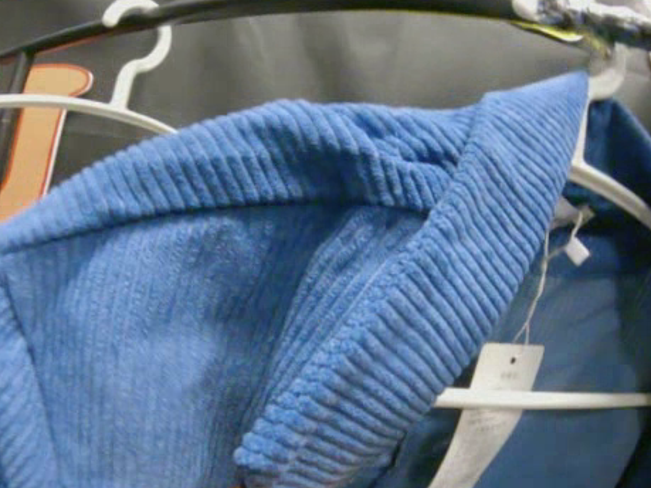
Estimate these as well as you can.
Point (128, 422) and point (592, 387): which is further from the camera?
Options: point (592, 387) | point (128, 422)

point (592, 387)

Tell me the distance from the viewpoint to point (165, 243).
Options: 17.0 centimetres | 10.0 centimetres | 5.9 centimetres | 3.5 centimetres

10.0 centimetres

Camera-to-point (213, 363) range?
Options: 10.8 centimetres | 18.6 centimetres | 32.1 centimetres

10.8 centimetres

